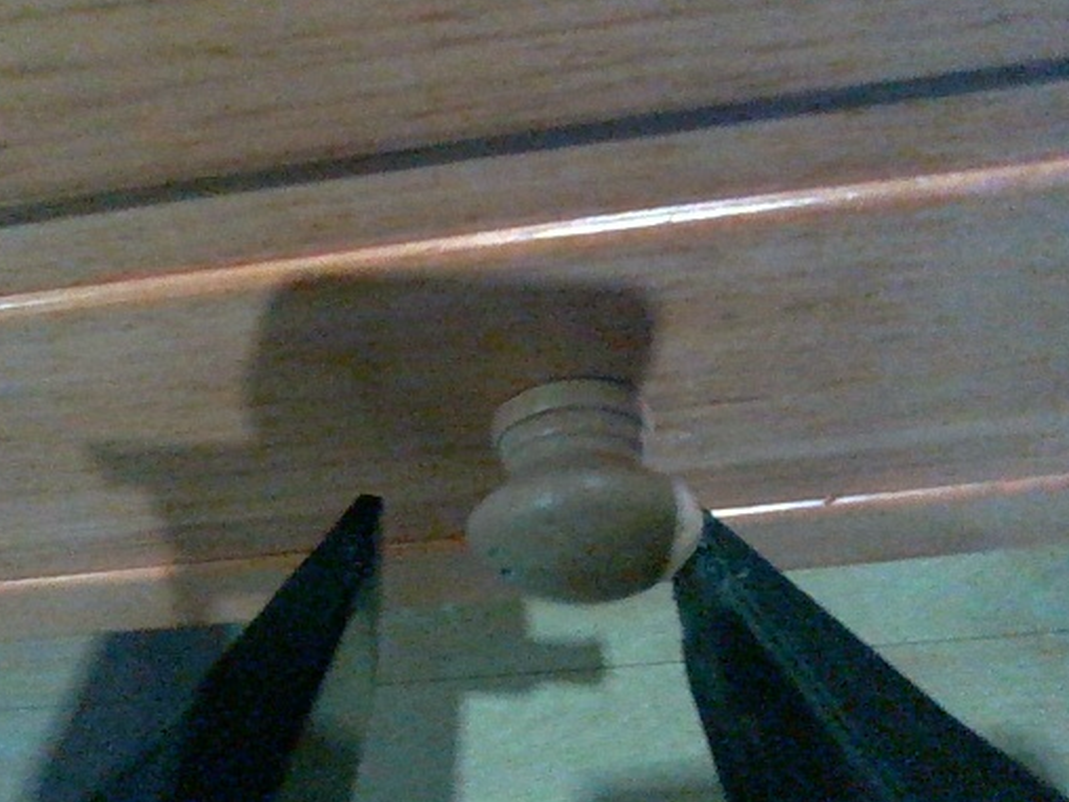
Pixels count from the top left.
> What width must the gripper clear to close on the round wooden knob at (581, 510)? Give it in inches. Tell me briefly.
Something like 0.8 inches.
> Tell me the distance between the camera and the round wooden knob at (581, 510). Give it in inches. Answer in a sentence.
That's 3.1 inches.
